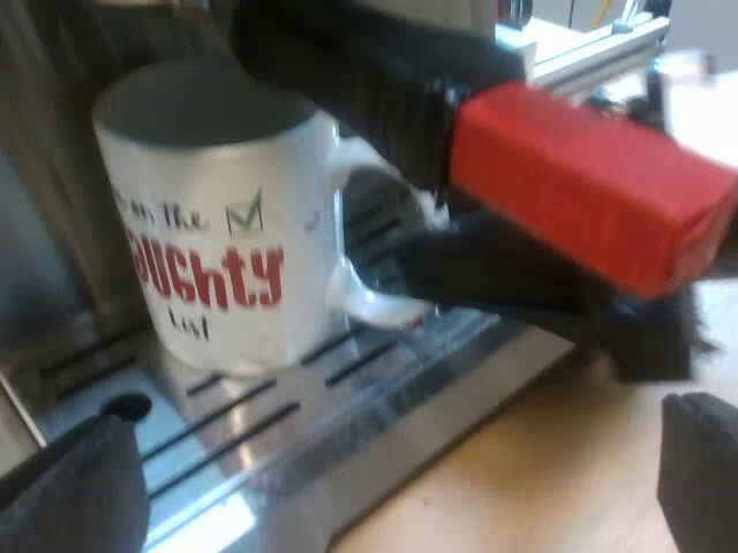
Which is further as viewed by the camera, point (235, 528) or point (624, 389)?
point (624, 389)

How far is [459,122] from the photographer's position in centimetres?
12.6

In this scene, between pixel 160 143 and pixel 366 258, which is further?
pixel 366 258

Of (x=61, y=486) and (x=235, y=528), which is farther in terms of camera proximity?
(x=235, y=528)

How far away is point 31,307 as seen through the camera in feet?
0.902

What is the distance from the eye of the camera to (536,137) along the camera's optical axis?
0.117 meters

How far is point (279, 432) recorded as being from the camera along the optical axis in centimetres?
24.6

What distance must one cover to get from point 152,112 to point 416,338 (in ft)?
0.421

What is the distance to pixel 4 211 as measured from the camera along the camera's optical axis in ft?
0.825

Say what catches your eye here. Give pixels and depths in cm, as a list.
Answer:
- espresso machine (46, 173): 25.5 cm
- wooden table (554, 461): 30.3 cm
- mug handle (376, 307): 27.0 cm

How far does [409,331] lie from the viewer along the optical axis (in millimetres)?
283

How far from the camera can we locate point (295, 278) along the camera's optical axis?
0.247 m

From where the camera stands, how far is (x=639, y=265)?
4.16 inches

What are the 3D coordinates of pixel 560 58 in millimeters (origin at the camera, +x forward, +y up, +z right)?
(580, 194, 150)

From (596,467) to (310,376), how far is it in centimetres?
13.1

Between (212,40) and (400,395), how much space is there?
140 millimetres

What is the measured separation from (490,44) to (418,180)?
30 mm

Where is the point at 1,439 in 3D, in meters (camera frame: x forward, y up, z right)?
(0.249, -0.051, -0.133)
